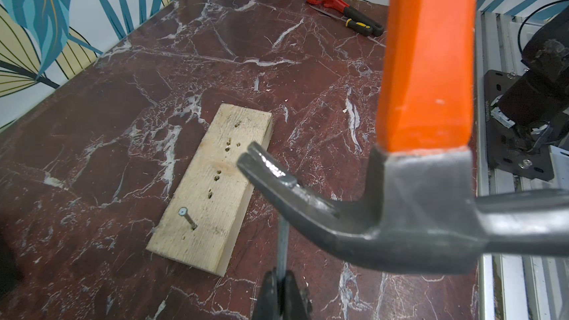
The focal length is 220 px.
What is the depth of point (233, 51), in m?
0.465
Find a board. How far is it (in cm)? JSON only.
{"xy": [213, 191], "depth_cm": 26.2}
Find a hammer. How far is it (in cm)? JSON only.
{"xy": [419, 225], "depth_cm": 6.7}
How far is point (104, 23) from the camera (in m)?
0.494
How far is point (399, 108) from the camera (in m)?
0.062
